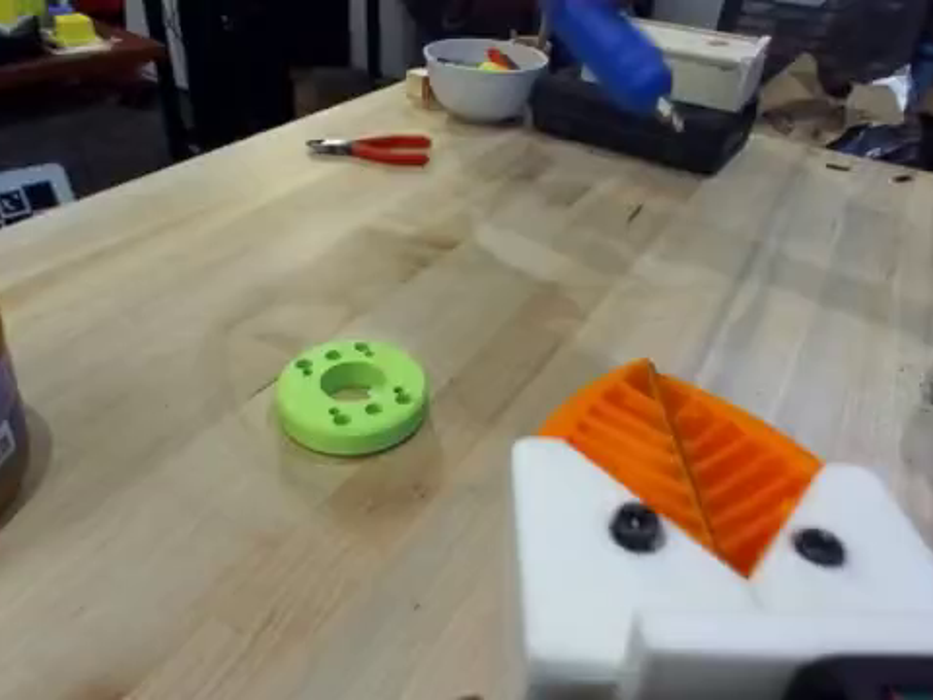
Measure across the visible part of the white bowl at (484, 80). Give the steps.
Real span ≈ 12.5 cm
Edge pixels: (430, 80), (535, 80)
Span in the image = 535 − 430 = 105 px
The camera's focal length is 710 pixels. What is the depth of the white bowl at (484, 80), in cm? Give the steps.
Distance = focal length × real span / span in the image = 710 × 12.5 / 105 = 84.5 cm
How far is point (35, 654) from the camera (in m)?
0.29
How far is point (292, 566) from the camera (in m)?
0.34
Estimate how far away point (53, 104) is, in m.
3.46
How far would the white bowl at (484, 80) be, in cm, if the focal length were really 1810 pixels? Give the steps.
Distance = focal length × real span / span in the image = 1810 × 12.5 / 105 = 215.5 cm
